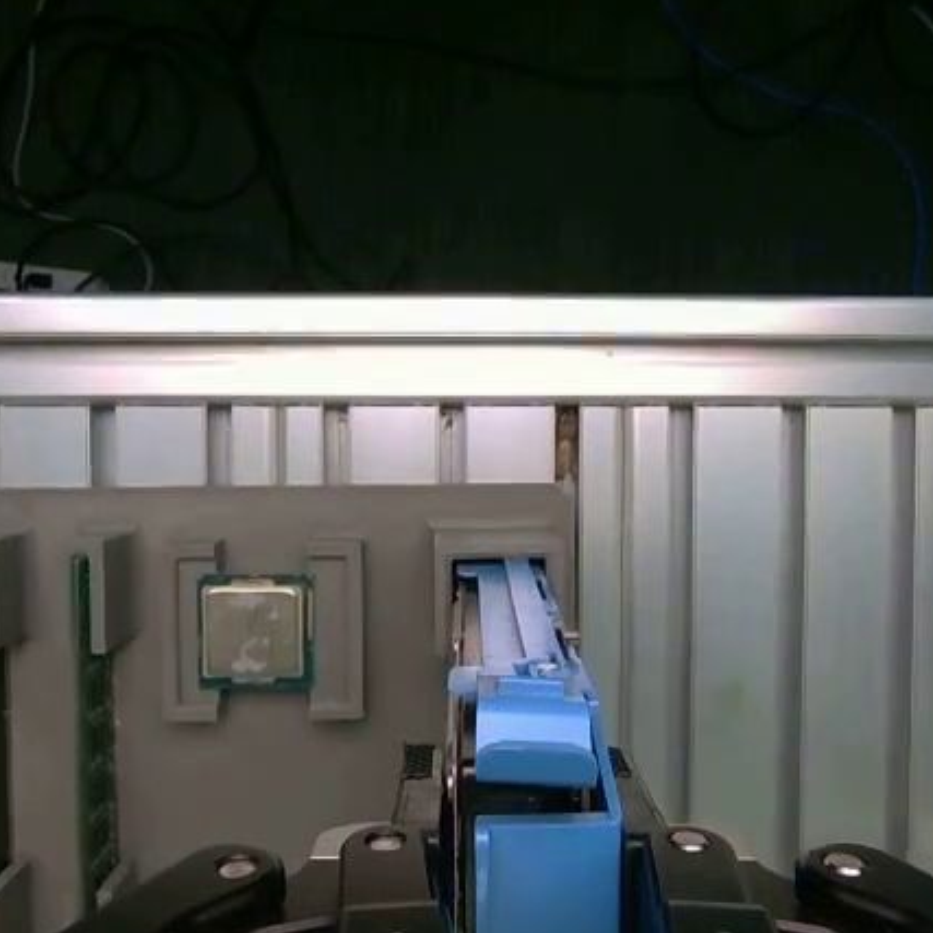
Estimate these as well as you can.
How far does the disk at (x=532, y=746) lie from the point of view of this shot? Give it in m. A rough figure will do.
approximately 0.13 metres
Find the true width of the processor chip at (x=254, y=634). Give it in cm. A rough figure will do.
approximately 4 centimetres
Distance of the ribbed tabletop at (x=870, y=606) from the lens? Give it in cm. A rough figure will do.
approximately 30 centimetres
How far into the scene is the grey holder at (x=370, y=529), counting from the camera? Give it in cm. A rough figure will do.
approximately 29 centimetres
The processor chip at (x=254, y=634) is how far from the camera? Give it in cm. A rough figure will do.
approximately 27 centimetres
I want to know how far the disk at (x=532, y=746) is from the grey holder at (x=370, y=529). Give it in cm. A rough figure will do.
approximately 16 centimetres
